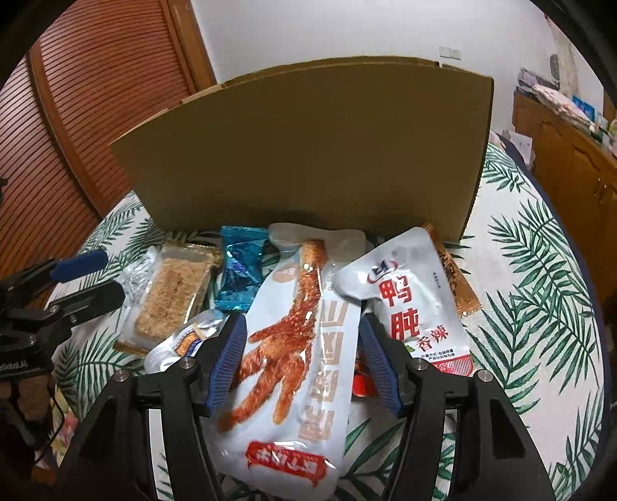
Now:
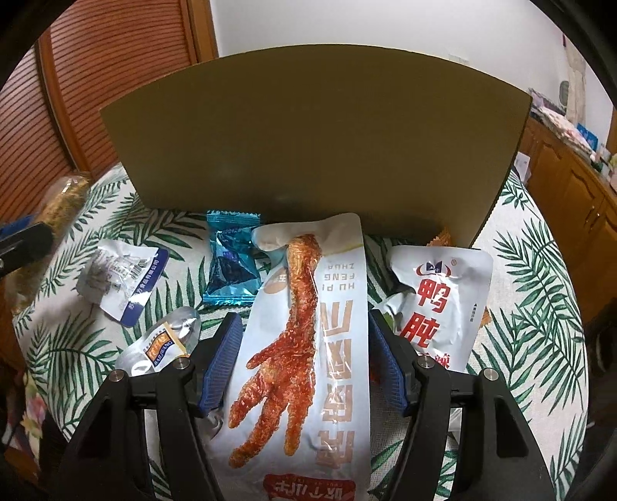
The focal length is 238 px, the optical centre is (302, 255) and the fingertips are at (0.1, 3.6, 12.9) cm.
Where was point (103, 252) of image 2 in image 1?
[125, 272]
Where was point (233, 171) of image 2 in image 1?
[239, 190]
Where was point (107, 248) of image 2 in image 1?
[128, 269]
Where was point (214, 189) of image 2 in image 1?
[223, 208]
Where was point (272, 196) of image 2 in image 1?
[273, 210]
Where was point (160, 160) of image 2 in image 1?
[169, 188]
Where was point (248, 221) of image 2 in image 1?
[257, 234]
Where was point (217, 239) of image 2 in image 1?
[228, 252]
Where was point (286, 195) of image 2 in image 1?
[286, 207]
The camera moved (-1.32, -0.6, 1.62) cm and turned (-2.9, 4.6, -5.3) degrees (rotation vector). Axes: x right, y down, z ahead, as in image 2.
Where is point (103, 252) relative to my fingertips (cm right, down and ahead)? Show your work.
Same point in image 1: (125, 272)
Lens distortion: too large to triangulate
Estimated depth ≈ 15.0 cm
Right of the camera ≈ -16.9 cm
Down from the camera ≈ -0.3 cm
Offset = (right, down, depth) - fingertips = (-16.9, -0.3, 15.0) - (0.1, 3.6, 12.9) = (-17.0, -3.9, 2.1) cm
Would the fingertips close on that exact spot? no
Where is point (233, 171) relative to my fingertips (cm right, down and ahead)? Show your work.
Same point in image 1: (239, 190)
Lens distortion: small
Without the rotation = (239, 190) rotated by (2.9, -4.6, 5.3) degrees = (224, 168)
Shift in x = 224 - 233 = -9 px, too small to triangulate
Estimated depth ≈ 14.8 cm
Right of the camera ≈ -4.6 cm
Down from the camera ≈ -5.7 cm
Offset = (right, down, depth) - fingertips = (-4.6, -5.7, 14.8) - (0.1, 3.6, 12.9) = (-4.7, -9.3, 1.9) cm
Would the fingertips close on that exact spot? no
